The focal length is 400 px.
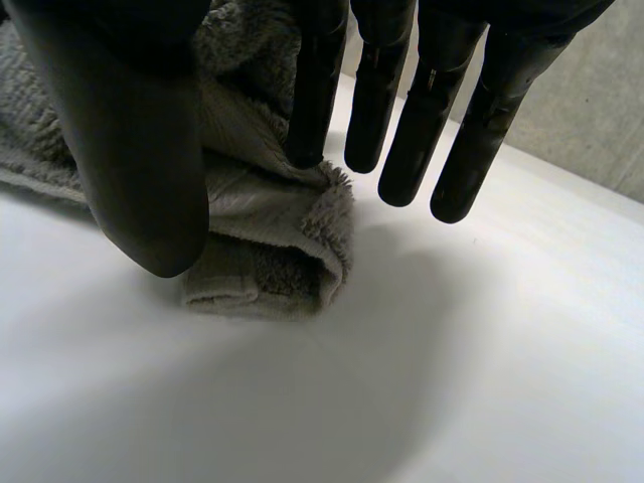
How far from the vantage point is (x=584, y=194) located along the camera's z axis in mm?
451

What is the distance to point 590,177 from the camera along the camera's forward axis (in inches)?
20.29

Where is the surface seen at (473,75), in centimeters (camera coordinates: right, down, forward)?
(23.4, -24.5, 59.5)

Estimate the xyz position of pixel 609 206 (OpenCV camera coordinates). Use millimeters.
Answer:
(322, -35, 435)

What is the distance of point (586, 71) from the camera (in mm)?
501

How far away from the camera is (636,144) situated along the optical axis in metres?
0.48

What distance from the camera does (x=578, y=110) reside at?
51.4 centimetres

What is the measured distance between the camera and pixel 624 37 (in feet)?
1.54

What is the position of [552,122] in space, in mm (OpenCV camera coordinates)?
(320, -158, 537)

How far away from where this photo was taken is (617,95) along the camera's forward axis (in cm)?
48.3

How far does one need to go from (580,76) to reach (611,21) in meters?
0.06

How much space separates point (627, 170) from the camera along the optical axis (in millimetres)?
487

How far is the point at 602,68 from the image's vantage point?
489 millimetres
